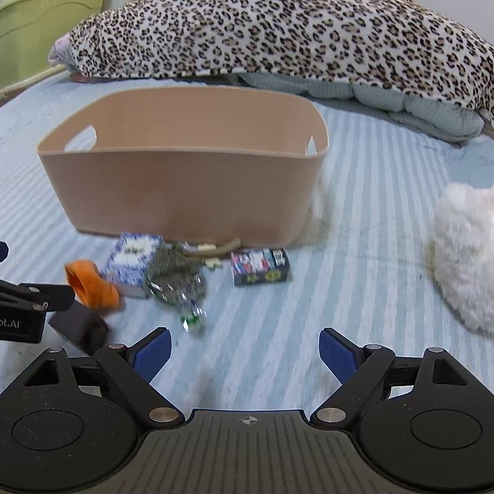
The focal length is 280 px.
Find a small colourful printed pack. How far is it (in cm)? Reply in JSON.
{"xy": [260, 266], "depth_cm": 25.1}
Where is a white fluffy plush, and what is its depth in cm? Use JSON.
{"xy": [490, 247], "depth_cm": 20.4}
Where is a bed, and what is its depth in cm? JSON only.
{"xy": [384, 236], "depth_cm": 31.8}
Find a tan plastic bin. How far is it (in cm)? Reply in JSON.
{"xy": [182, 190], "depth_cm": 23.1}
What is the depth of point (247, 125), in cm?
36.4
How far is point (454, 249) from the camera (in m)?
0.221
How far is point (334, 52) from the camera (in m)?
0.505
